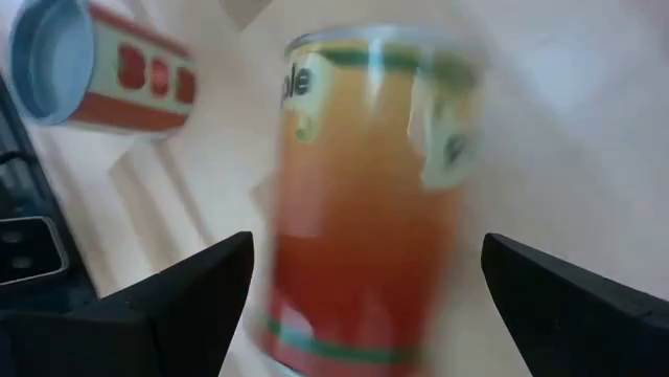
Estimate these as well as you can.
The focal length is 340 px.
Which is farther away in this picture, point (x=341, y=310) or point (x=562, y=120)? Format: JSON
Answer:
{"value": "point (x=562, y=120)"}
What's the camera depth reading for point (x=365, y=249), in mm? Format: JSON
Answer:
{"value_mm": 83}
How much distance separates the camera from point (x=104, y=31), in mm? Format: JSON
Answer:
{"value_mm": 148}
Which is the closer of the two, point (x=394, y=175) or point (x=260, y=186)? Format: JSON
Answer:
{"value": "point (x=394, y=175)"}
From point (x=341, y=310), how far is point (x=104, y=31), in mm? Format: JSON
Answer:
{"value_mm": 158}
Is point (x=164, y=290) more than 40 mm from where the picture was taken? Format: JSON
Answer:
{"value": true}
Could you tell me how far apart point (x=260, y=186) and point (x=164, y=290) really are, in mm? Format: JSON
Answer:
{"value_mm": 114}
